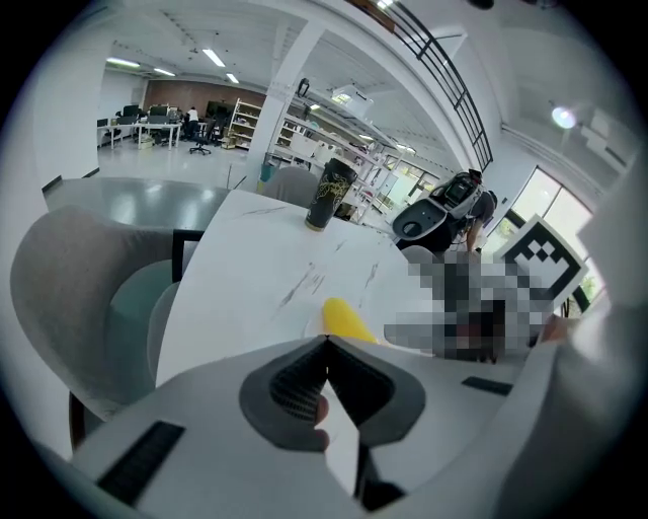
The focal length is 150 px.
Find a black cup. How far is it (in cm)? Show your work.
Position in the image: (329, 194)
Endpoints: (318, 187), (340, 201)
Span in the image = sqrt((340 - 318)**2 + (201 - 187)**2) = 26 px
Actual span ~ 6.7 cm
Depth = focal length * actual span / span in the image = 150 * 6.7 / 26 = 38.7 cm
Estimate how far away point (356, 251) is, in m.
0.454
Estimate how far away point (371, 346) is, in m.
0.087
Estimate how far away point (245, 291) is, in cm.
20.8
